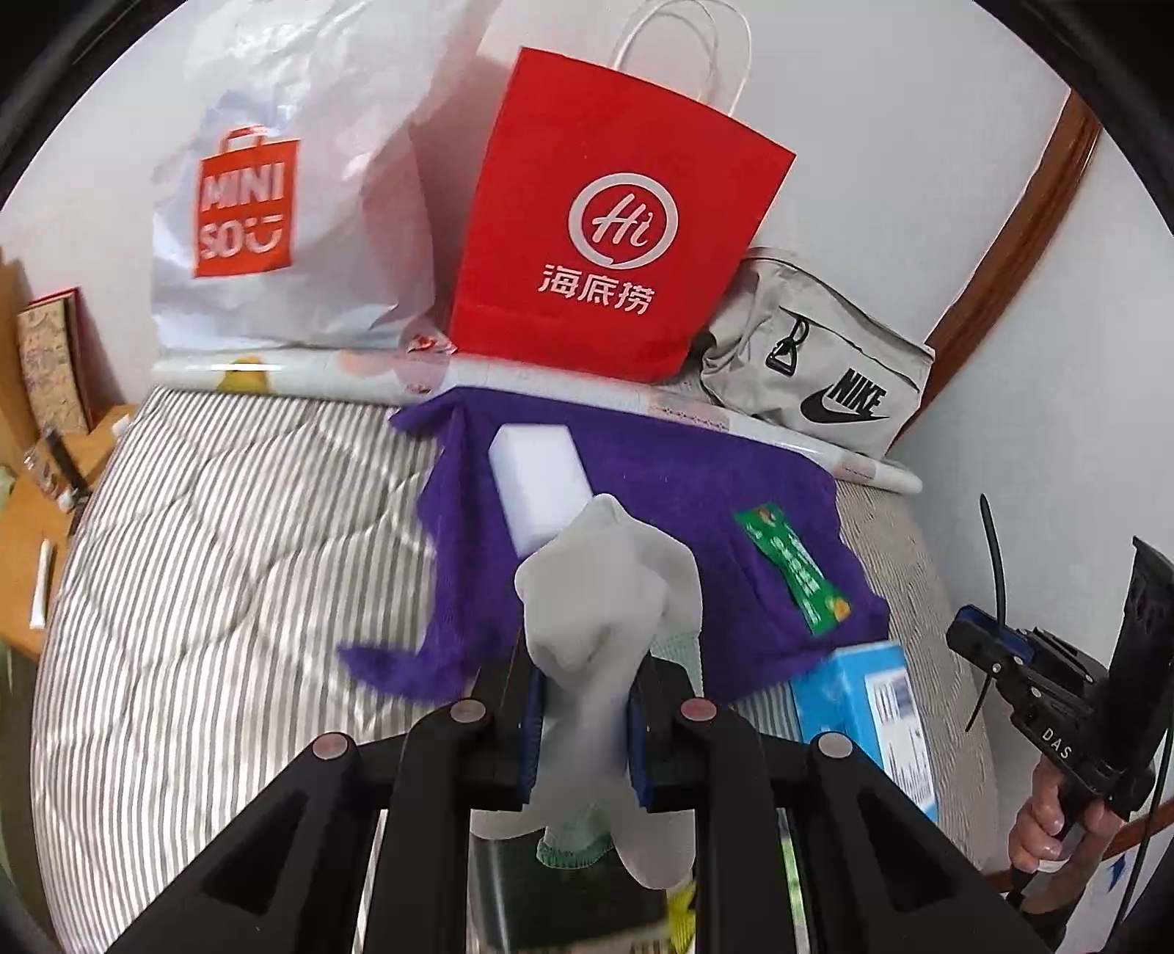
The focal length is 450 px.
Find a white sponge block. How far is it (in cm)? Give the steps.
Pixel: (540, 478)
Edges: (499, 496), (583, 469)
Span in pixels = √((583 − 499)² + (496 − 469)²) = 88 px
True span ≈ 5.7 cm
Distance = focal length × true span / span in pixels = 450 × 5.7 / 88 = 29.1 cm
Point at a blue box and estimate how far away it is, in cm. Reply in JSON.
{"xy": [870, 723], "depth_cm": 22.4}
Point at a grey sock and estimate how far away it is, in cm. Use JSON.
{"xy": [610, 610], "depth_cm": 10.3}
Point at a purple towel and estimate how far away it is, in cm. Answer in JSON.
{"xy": [646, 470], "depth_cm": 36.0}
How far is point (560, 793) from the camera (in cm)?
9.8
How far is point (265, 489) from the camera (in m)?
0.246
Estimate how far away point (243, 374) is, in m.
0.256
